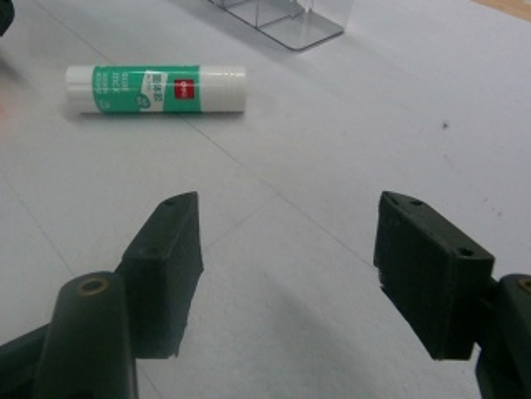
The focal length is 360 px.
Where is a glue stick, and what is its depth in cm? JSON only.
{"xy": [191, 87], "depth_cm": 19.3}
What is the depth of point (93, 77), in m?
0.19
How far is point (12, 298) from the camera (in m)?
0.14
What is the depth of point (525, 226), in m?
0.17
